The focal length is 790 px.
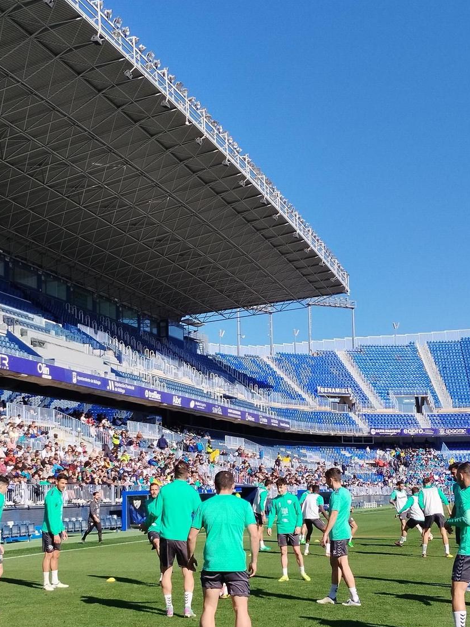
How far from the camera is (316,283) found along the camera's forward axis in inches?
2281

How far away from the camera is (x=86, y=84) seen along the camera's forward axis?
104ft

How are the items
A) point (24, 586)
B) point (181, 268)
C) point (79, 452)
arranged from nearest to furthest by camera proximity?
point (24, 586)
point (79, 452)
point (181, 268)

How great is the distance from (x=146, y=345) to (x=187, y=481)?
47.6 m

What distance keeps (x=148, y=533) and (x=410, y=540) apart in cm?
1578

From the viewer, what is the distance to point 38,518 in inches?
1068

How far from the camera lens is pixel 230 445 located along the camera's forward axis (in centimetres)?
5704

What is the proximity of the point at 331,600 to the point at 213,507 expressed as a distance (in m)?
4.97

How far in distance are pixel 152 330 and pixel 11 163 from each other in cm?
2759

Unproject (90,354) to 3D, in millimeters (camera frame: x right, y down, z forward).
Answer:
(-8567, 2459, 46198)

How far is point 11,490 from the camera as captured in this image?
2602 cm

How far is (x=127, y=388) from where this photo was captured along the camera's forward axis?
144 ft

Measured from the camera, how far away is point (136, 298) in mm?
59739

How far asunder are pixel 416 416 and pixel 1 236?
1740 inches

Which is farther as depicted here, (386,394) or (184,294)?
(386,394)

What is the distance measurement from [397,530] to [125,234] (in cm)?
2495

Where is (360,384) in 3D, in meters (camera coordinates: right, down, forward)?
(12.49, 7.16, 78.82)

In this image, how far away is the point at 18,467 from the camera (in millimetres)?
28713

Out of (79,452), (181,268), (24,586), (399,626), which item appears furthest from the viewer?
(181,268)

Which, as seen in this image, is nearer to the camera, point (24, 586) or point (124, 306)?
point (24, 586)

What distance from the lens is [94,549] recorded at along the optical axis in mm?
21895

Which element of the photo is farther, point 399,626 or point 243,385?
point 243,385

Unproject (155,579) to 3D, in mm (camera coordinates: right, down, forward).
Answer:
(-1545, 5149, 14897)
